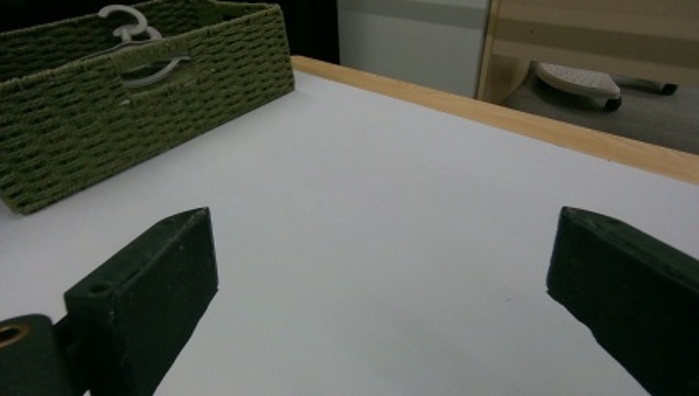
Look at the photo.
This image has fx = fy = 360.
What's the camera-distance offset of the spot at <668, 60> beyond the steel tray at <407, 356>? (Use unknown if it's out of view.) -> unknown
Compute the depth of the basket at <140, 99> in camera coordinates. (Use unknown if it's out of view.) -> That's 401 millimetres.
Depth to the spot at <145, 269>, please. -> Roughly 67 millimetres.
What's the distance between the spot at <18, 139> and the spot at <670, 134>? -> They're about 1912 millimetres apart.
